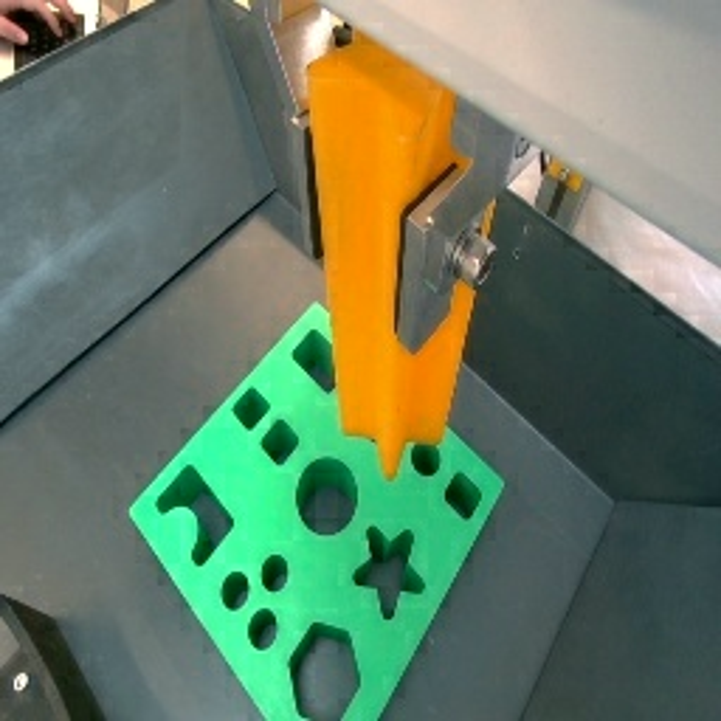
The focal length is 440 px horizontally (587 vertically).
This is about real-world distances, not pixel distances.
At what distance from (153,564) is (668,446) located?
45.6cm

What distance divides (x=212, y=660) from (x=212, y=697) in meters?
0.02

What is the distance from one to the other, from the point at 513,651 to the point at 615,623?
0.08 m

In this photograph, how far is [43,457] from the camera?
17.16 inches

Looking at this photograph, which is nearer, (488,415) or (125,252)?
(488,415)

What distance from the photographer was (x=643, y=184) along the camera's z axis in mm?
64

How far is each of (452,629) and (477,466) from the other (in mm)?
108

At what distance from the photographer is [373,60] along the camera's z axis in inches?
4.49

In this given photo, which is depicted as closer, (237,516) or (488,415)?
(237,516)

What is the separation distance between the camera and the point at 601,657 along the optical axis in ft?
1.12

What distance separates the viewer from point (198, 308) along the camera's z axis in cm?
52.0

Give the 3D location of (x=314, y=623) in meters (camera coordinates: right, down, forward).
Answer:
(-0.029, 0.152, 0.336)

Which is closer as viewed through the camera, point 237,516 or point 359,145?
point 359,145

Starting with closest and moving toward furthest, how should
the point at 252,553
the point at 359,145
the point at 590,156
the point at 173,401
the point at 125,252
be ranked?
1. the point at 590,156
2. the point at 359,145
3. the point at 252,553
4. the point at 173,401
5. the point at 125,252

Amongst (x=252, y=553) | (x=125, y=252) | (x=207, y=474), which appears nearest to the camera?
(x=252, y=553)

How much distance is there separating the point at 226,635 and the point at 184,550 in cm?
6.2

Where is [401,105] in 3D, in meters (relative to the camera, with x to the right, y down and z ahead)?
(0.012, -0.047, 0.108)

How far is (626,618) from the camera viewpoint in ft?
1.14

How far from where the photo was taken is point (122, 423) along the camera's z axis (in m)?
0.45

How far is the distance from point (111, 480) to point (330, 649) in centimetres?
24.5

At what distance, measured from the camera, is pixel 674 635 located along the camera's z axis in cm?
32.0

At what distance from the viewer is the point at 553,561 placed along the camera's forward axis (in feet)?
1.33

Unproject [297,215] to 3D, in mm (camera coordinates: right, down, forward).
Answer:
(-74, -146, 590)
